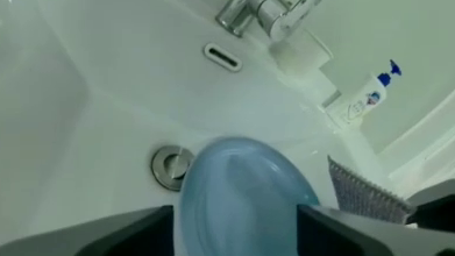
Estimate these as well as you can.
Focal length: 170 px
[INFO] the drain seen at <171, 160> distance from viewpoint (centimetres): 21.4
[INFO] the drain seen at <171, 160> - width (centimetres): 4.5
